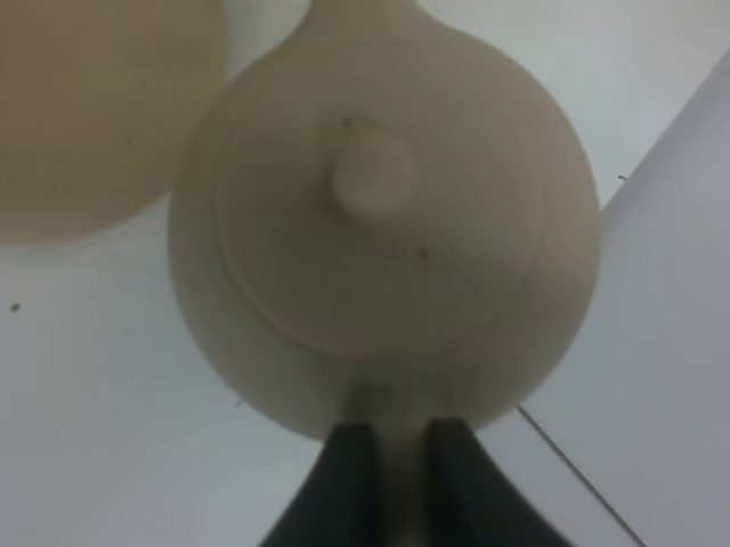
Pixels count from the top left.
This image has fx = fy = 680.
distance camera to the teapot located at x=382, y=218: 17.0 cm.
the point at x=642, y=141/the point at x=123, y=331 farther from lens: The point at x=642, y=141.
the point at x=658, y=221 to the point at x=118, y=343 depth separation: 16.3 cm.
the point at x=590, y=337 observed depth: 47.3 cm.
